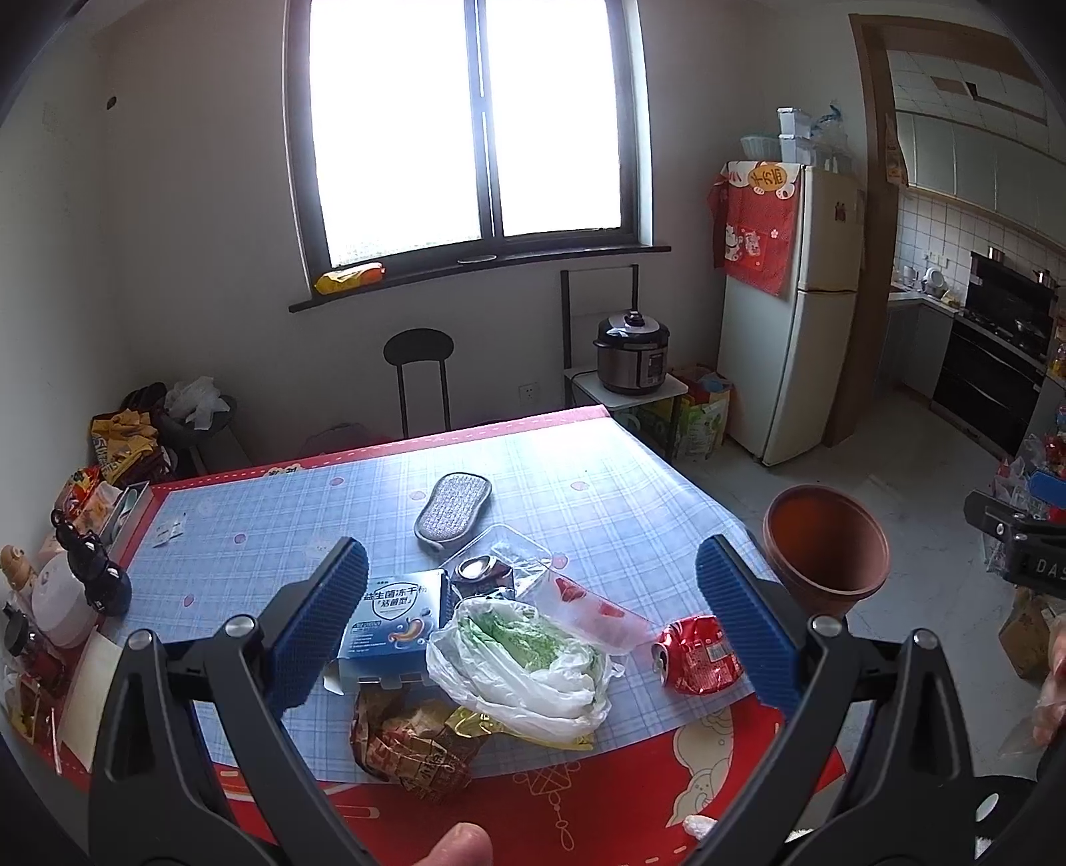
Q: the rice cooker, width
No need to be exact.
A: About 10 inches.
Q: distance from camera to the brown bin? No need to be exact.
A: Around 25 inches.
